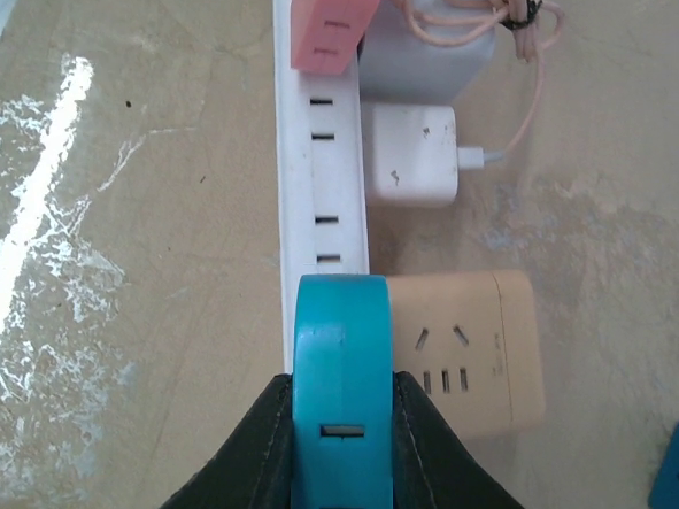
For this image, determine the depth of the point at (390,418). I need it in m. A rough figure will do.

roughly 0.08m

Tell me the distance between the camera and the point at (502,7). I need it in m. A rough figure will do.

roughly 0.17m

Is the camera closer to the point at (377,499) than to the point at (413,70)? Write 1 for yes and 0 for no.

1

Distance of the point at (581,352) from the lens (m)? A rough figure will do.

roughly 0.27m

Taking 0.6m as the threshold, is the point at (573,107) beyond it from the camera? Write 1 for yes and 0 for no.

0

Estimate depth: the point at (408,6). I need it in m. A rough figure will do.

roughly 0.16m

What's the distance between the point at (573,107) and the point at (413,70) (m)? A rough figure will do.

roughly 0.17m

